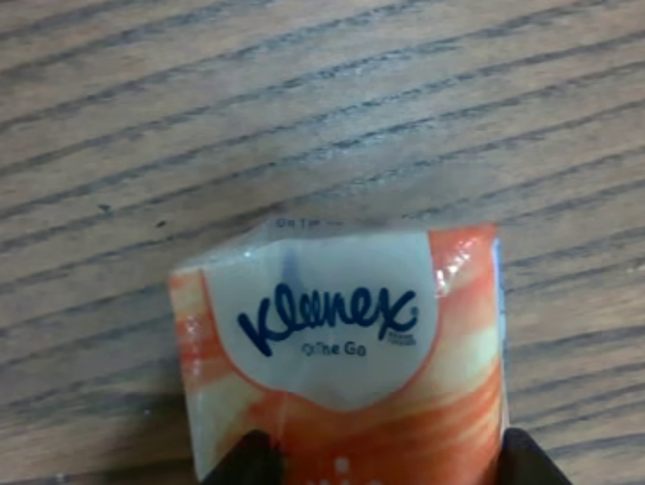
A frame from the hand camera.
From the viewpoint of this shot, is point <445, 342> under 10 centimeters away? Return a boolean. true
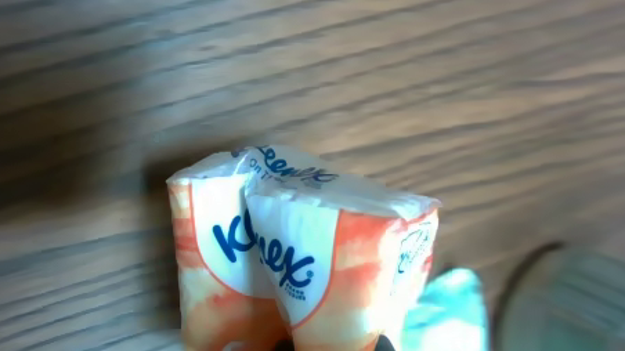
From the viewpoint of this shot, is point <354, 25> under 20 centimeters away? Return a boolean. true
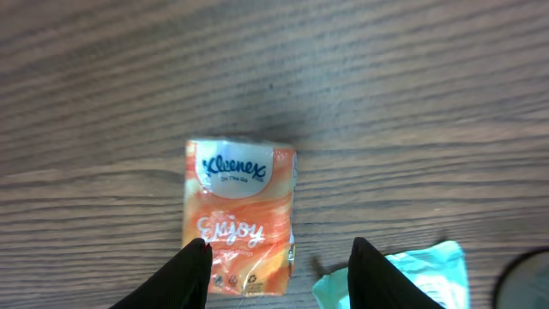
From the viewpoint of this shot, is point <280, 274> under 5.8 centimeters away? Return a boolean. false
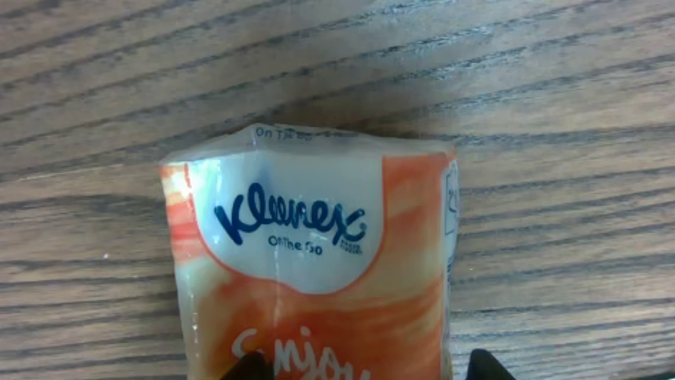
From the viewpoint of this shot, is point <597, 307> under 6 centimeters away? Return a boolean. false
